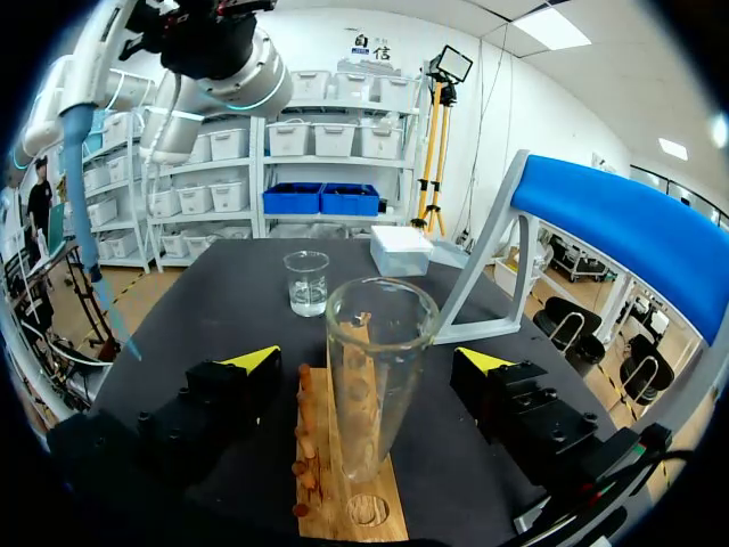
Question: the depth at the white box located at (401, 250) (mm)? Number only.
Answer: 458

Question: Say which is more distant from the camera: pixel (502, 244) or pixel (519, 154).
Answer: pixel (502, 244)

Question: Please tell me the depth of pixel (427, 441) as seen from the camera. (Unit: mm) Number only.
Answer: 185

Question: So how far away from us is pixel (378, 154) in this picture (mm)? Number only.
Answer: 1546

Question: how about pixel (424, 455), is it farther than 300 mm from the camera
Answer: No.

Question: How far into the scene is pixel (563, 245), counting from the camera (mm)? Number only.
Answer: 2296

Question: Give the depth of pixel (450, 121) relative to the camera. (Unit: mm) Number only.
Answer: 1982

